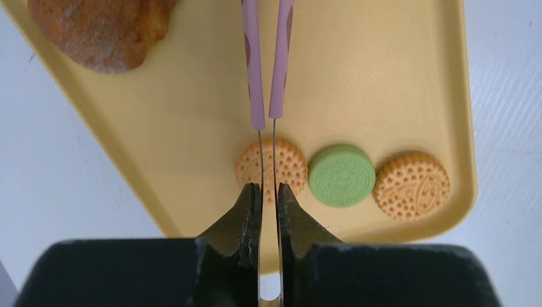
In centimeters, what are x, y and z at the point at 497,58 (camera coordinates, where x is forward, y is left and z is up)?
(15.5, -12.6, 5.5)

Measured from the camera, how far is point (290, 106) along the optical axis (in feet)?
0.570

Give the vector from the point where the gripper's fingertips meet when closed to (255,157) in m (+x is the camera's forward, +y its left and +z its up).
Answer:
(0.031, 0.011, 0.018)

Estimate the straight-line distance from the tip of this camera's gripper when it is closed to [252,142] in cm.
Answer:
4.8

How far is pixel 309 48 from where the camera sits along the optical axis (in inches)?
6.22

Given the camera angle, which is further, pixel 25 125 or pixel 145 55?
pixel 25 125

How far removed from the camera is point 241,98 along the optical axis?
0.570ft

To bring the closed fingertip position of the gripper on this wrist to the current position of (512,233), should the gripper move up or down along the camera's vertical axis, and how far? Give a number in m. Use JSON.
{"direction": "down", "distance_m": 0.041}

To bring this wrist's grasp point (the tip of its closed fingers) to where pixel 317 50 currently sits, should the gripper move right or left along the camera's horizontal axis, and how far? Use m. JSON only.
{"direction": "right", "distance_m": 0.026}

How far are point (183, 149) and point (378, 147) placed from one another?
0.132 meters

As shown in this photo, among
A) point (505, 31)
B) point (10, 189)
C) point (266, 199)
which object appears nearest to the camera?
point (266, 199)

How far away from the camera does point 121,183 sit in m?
0.214

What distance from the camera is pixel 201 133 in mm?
186

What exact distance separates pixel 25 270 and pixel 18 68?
0.210 metres

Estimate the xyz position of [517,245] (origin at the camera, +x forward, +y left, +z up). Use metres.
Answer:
(0.214, -0.189, -0.070)

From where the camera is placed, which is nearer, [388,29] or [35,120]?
[388,29]

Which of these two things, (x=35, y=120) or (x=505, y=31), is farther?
(x=35, y=120)

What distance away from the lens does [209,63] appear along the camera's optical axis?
166mm

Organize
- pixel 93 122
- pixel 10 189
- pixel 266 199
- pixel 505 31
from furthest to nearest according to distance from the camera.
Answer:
pixel 10 189, pixel 93 122, pixel 505 31, pixel 266 199

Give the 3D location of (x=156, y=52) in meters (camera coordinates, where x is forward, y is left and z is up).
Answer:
(0.165, 0.071, 0.062)

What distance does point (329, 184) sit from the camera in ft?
0.617

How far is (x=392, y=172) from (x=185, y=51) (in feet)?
0.486

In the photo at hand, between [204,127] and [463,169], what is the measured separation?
17.2 cm

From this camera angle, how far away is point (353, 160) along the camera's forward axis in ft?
0.587

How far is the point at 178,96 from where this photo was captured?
0.175 m

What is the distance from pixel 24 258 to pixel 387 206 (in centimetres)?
33.2

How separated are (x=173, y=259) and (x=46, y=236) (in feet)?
0.976
